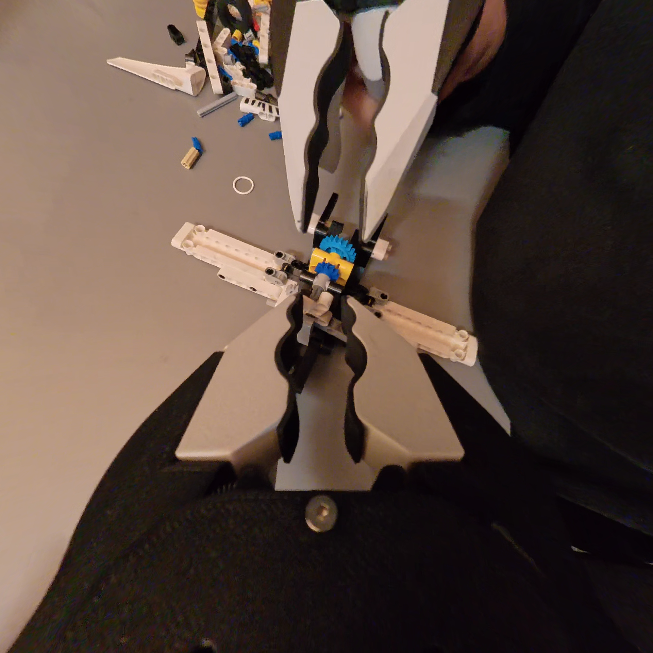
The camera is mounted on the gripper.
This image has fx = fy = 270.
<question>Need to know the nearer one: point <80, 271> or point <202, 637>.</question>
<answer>point <202, 637></answer>
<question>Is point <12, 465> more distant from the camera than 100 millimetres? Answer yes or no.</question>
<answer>Yes</answer>
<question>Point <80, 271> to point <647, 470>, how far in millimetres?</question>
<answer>361</answer>
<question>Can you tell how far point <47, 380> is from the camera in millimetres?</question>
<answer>181</answer>
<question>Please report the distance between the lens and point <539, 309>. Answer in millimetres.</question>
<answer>159</answer>
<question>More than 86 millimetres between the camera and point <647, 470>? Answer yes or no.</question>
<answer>Yes</answer>
